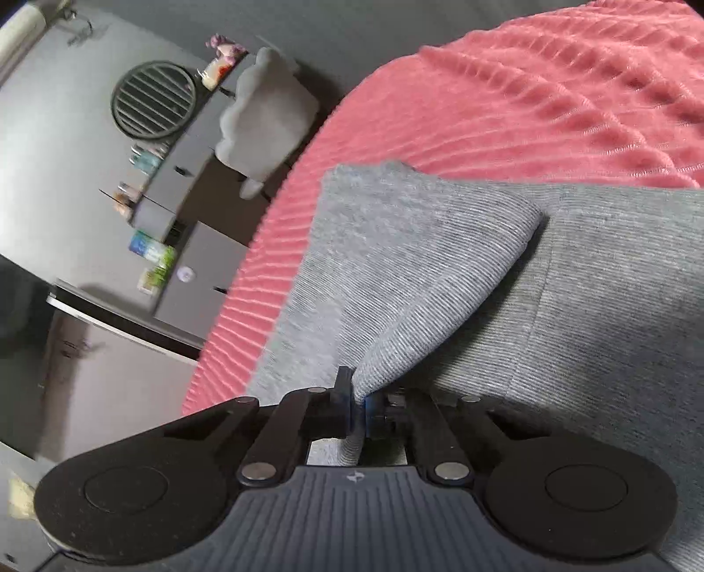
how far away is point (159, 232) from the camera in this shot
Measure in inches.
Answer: Roughly 42.2 in.
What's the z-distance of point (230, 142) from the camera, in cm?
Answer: That's 88.5 cm.
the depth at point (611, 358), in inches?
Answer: Somewhere near 3.3 in.
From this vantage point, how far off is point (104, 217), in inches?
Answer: It's roughly 42.9 in from the lens.
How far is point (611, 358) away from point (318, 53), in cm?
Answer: Looks like 128.5 cm.
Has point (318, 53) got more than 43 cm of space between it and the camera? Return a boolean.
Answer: true
